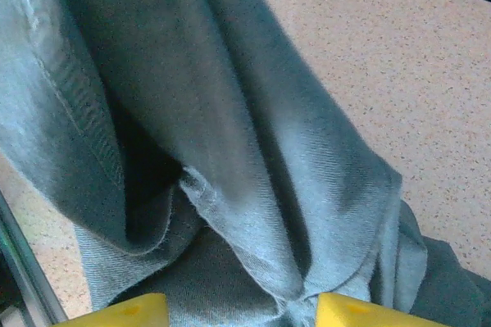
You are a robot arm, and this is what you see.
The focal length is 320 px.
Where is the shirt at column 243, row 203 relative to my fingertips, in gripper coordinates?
Right 1 millimeter, up 25 millimeters and forward 19 millimeters.
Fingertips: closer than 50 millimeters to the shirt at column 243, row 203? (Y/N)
Y.
